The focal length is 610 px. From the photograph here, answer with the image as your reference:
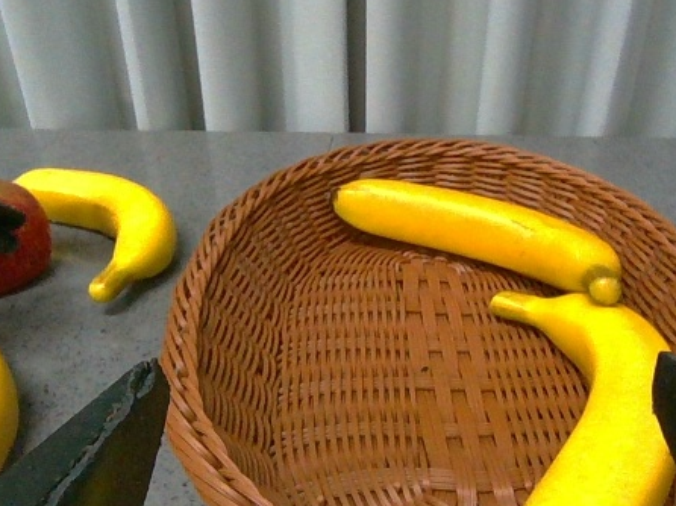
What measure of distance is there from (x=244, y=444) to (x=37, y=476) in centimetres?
18.8

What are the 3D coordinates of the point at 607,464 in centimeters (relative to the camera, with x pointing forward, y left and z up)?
(21.1, -9.4, -7.4)

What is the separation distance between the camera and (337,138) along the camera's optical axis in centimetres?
61.7

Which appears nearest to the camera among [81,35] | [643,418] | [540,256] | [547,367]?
[643,418]

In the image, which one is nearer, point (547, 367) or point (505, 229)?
point (547, 367)

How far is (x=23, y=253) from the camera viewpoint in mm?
382

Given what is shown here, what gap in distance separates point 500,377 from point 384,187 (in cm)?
14.5

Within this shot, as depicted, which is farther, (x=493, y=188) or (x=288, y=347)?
(x=493, y=188)

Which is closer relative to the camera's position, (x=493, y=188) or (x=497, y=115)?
(x=493, y=188)

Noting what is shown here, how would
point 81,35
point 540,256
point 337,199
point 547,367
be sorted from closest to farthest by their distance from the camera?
point 547,367, point 540,256, point 337,199, point 81,35

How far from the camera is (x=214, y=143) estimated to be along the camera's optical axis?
609 mm

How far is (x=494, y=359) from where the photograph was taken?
1.042ft

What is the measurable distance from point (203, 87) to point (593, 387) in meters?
0.50

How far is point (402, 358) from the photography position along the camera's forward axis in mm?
319

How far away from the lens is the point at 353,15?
1.942 feet

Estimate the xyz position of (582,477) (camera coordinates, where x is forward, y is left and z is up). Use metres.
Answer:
(0.207, -0.084, -0.077)

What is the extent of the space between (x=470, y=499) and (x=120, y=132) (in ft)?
1.75

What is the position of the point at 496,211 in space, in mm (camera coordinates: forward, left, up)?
(367, -97, 25)

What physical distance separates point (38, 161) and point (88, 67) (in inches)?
4.84

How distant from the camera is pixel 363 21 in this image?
59.5 centimetres

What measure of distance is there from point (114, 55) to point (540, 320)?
52.8 cm

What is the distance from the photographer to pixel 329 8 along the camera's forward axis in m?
0.57

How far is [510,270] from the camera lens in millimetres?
370
